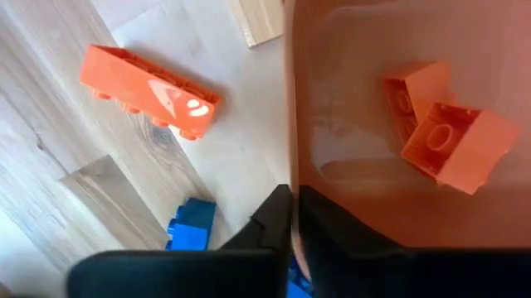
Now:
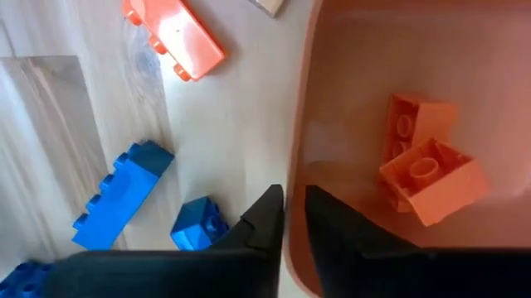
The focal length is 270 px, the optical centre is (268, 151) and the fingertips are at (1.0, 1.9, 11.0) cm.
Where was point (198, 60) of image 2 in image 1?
[196, 119]
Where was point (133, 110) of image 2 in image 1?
[168, 179]
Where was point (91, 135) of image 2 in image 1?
[145, 213]
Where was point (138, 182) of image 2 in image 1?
[193, 239]
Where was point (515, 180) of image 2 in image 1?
out of view
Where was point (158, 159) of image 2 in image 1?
[204, 211]
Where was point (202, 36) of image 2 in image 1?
[190, 97]
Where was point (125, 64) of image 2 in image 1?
[145, 145]
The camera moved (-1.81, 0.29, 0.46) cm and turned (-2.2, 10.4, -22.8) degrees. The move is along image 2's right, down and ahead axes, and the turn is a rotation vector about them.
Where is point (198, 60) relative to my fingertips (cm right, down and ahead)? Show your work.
Same point in image 1: (196, 119)
Lens distortion: small
Corrected for the turn = (196, 119) rotated by (2.2, -10.4, 22.8) degrees = (163, 69)
Parallax in x = 163 − 198 = -35 px
Pixels from centre = 163 − 268 = -105 px
Depth = (focal length × move right − pixels from centre × move ahead) ÷ parallax = (270 × (-1.81) − (-105) × 0.46) ÷ (-35) = (-488.7 − (-48.3)) ÷ (-35) = -440.4 ÷ (-35) = 12.6 cm
Right of the camera = (x − centre x) × depth ÷ focal length = (198 − 268) × 12.6 ÷ 270 = -3.3 cm
Down from the camera = (y − centre y) × depth ÷ focal length = (60 − 151) × 12.6 ÷ 270 = -4.2 cm
From the fingertips = (right, down, depth) − fingertips = (-3.3, -4.2, 12.6) − (1.0, 1.9, 11.0) = (-4.3, -6.1, 1.6) cm
Between the fingers? no
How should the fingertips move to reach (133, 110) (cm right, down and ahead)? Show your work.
Same point in image 1: (168, 179)
Lens distortion: small
Corrected for the turn = (168, 179) rotated by (2.2, -10.4, 22.8) degrees = (108, 116)
Parallax in x = 108 − 133 = -25 px
Pixels from centre = 108 − 268 = -160 px
Depth = (focal length × move right − pixels from centre × move ahead) ÷ parallax = (270 × (-1.81) − (-160) × 0.46) ÷ (-25) = (-488.7 − (-73.6)) ÷ (-25) = -415.1 ÷ (-25) = 16.6 cm
Right of the camera = (x − centre x) × depth ÷ focal length = (133 − 268) × 16.6 ÷ 270 = -8.3 cm
Down from the camera = (y − centre y) × depth ÷ focal length = (110 − 151) × 16.6 ÷ 270 = -2.5 cm
From the fingertips = (right, down, depth) − fingertips = (-8.3, -2.5, 16.6) − (1.0, 1.9, 11.0) = (-9.3, -4.4, 5.6) cm
Between the fingers? no
